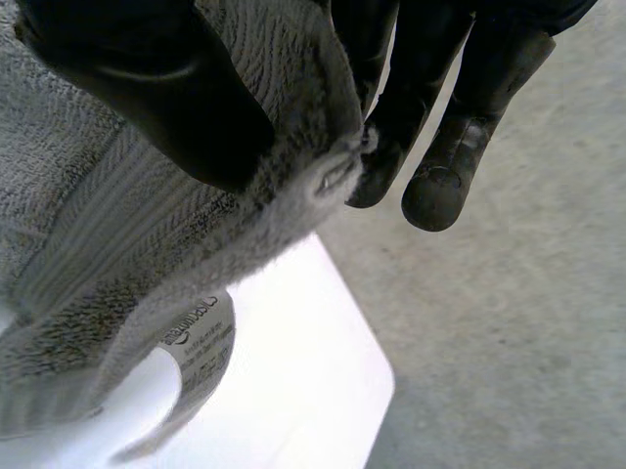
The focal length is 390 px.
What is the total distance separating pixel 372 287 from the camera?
0.740 metres

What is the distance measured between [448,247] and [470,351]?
0.635 ft

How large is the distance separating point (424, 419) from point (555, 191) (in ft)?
1.596

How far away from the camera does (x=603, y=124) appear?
534 millimetres

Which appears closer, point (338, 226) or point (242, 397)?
point (242, 397)

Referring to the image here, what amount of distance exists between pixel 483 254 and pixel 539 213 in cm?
10.5

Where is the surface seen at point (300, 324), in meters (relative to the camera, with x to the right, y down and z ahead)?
(-0.013, 0.140, 0.578)

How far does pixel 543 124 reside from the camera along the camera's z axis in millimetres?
565

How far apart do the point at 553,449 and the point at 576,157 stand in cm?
49.8

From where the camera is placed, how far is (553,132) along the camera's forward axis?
0.561 meters

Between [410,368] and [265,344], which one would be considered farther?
[410,368]

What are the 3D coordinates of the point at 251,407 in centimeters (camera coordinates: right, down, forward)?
(-6.5, 20.0, 43.3)

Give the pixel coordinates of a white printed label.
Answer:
[201, 342]

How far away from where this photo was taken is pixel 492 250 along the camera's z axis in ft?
2.079

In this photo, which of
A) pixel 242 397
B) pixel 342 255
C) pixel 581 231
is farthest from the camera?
pixel 342 255

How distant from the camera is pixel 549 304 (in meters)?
0.614

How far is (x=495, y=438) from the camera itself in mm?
699

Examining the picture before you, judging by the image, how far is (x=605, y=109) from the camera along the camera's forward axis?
1.736 feet
